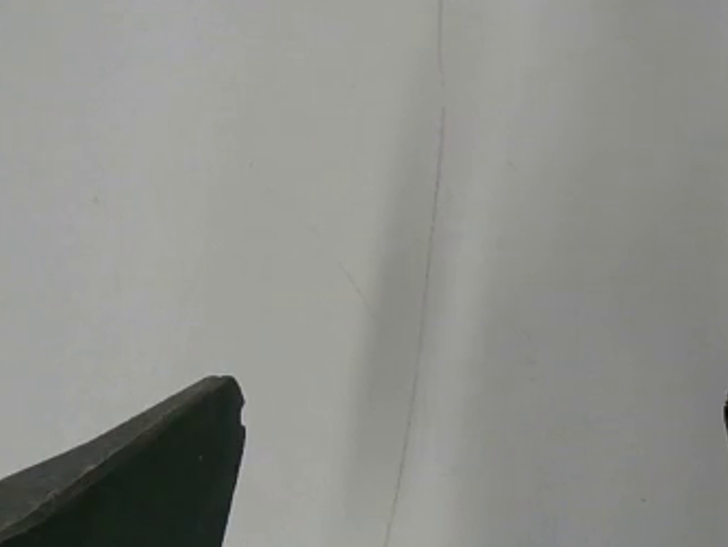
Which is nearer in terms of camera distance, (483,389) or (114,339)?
(483,389)

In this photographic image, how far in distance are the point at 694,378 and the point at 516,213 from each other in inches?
3.20

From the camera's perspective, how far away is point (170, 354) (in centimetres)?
34.3

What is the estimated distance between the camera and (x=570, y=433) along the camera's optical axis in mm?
266

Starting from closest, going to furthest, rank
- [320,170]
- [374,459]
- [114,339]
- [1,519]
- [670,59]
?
1. [1,519]
2. [670,59]
3. [374,459]
4. [320,170]
5. [114,339]

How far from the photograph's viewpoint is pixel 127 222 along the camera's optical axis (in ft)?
1.20

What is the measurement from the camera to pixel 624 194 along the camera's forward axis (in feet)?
0.89

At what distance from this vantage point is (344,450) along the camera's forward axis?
30.2 cm

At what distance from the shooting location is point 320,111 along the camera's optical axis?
1.086 feet

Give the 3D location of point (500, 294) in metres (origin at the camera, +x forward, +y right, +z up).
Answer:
(0.285, 0.047, -0.007)

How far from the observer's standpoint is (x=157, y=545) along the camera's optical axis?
0.12 metres

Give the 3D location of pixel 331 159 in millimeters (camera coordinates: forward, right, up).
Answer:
(325, -11, 43)

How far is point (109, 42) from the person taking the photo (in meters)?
0.39

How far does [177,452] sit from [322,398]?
0.19 meters

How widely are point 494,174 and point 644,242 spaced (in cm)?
5.8

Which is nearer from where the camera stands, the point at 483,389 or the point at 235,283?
the point at 483,389

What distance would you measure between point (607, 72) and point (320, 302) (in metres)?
0.13

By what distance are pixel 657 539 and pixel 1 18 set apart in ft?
1.21

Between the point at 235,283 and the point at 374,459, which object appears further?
the point at 235,283

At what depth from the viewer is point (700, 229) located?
10.14 inches

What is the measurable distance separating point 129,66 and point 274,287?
126 millimetres

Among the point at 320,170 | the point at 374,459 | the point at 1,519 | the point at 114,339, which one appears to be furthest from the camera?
the point at 114,339

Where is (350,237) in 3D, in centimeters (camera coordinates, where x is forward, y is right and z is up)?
(31.5, -0.4, 1.3)
